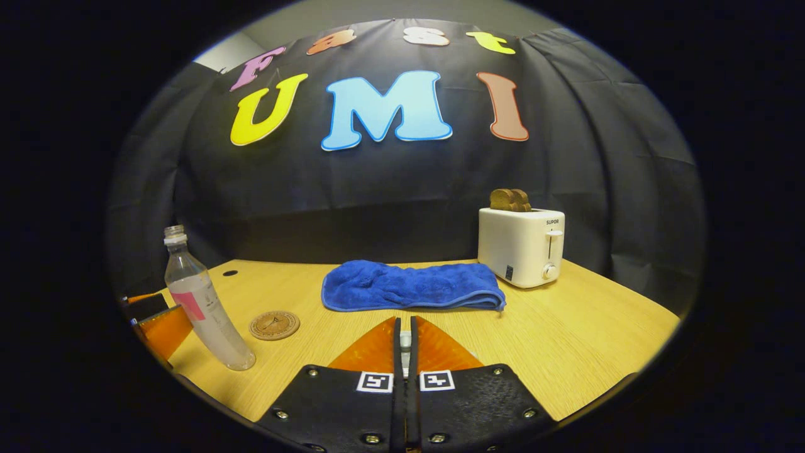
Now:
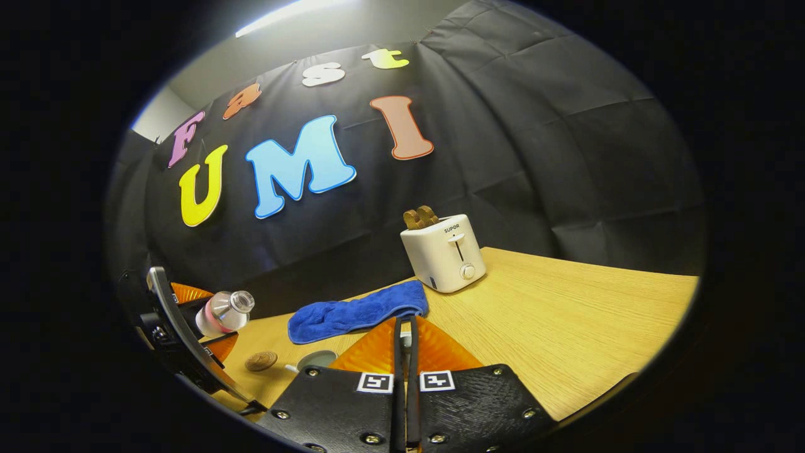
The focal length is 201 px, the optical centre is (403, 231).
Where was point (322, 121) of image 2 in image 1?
[423, 74]
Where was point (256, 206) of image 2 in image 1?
[325, 136]
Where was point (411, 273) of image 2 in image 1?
[472, 255]
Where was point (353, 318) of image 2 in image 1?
[414, 292]
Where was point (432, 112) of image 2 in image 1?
[533, 104]
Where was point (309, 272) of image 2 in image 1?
[363, 223]
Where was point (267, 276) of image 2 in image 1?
[311, 215]
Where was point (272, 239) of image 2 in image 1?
[332, 175]
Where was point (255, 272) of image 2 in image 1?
[298, 208]
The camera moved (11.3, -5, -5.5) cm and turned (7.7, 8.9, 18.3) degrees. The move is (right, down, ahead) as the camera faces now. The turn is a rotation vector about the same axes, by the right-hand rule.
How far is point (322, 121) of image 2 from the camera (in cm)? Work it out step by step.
In image 1: (423, 74)
Lens distortion: too large to triangulate
Depth ≈ 60.8 cm
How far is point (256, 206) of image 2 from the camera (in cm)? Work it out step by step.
In image 1: (325, 136)
Lens distortion: too large to triangulate
Depth ≈ 54.9 cm
